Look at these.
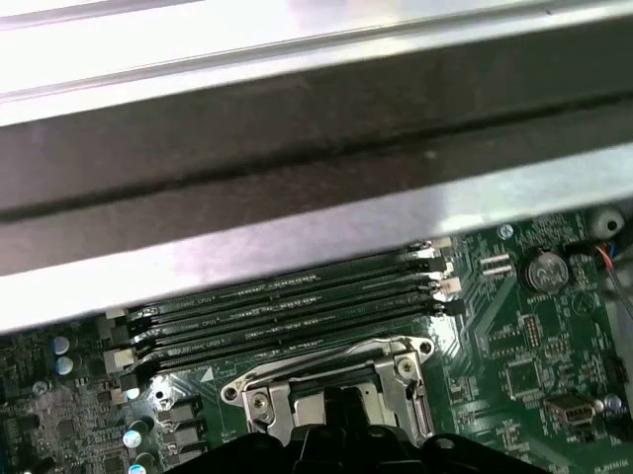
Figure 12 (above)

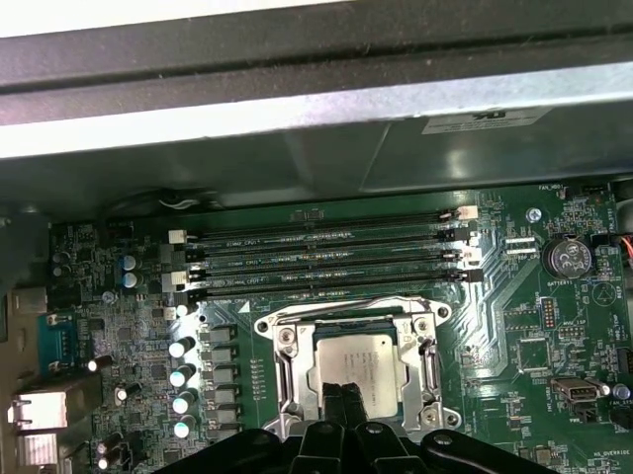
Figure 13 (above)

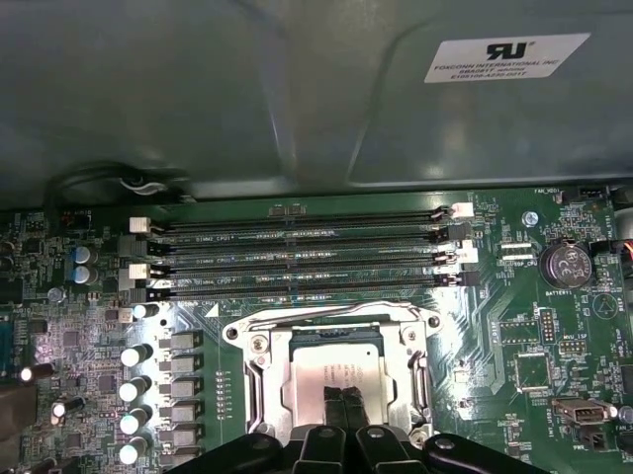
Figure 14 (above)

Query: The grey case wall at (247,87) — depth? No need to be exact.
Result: 0.10 m
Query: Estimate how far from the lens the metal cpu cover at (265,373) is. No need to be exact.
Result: 0.17 m
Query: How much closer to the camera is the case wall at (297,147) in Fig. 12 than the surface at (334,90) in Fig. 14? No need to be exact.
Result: 0.06 m
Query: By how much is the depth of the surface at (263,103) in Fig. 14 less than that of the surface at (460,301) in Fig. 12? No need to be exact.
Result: 0.07 m
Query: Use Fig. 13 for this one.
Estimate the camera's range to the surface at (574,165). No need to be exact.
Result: 0.18 m
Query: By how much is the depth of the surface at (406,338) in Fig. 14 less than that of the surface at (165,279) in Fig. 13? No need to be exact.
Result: 0.03 m
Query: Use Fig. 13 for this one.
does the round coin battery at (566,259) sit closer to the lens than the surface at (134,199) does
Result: No
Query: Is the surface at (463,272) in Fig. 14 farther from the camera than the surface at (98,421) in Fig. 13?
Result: No
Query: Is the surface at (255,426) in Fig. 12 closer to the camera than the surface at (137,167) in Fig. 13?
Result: No
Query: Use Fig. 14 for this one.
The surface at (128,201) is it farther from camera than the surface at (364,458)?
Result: Yes
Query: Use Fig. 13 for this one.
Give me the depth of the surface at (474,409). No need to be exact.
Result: 0.20 m
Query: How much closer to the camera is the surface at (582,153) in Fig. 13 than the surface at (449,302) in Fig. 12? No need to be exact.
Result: 0.03 m
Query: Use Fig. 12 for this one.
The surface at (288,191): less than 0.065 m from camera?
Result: Yes
